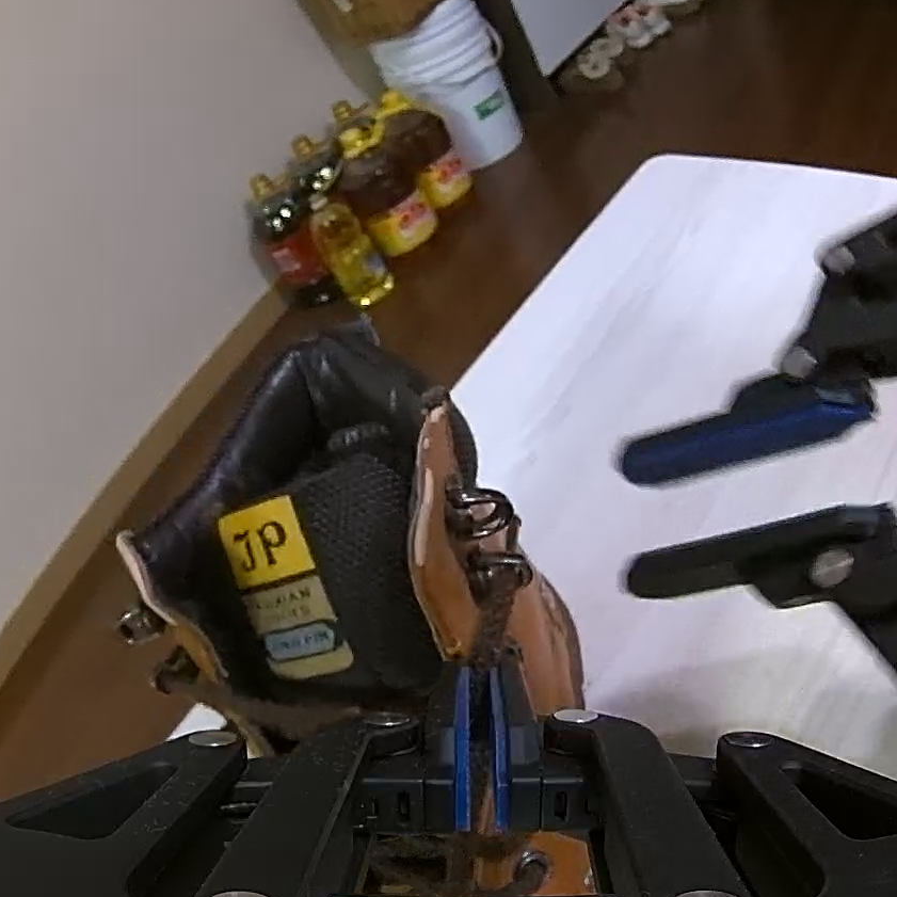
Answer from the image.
The yellow tongue tag at column 289, row 609 — how long is it? Roughly is fine. 4 centimetres
